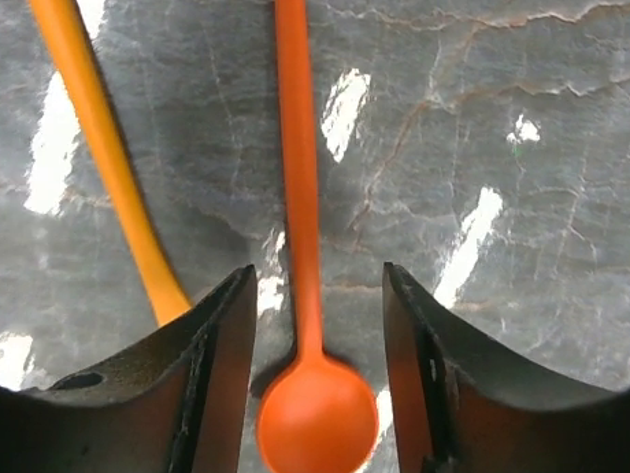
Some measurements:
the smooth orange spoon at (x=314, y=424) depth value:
18.1 cm
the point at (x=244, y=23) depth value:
12.7 cm
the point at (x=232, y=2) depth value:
12.4 cm
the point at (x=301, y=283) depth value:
16.0 cm
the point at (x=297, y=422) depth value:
18.0 cm
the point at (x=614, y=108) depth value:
15.9 cm
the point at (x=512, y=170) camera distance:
16.2 cm
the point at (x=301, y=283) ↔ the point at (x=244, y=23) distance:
7.4 cm
